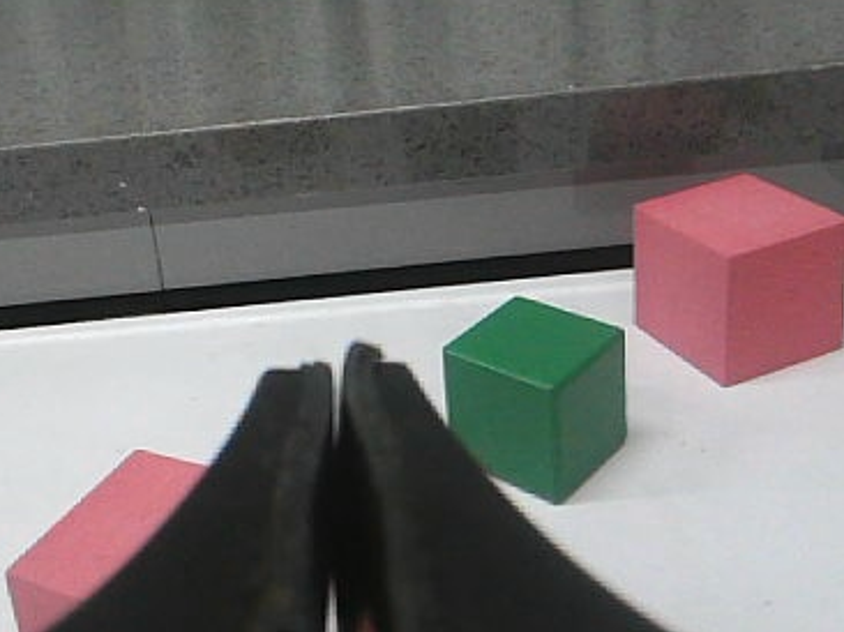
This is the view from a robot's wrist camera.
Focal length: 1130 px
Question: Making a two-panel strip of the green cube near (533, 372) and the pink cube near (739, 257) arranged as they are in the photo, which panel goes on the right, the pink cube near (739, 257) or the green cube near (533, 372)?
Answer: the pink cube

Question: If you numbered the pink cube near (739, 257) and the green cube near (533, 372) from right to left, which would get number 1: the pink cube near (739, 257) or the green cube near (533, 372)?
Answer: the pink cube

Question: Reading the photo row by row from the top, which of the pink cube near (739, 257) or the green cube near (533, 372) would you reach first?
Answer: the pink cube

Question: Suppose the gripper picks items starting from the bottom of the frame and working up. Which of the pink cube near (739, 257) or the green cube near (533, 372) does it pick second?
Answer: the pink cube

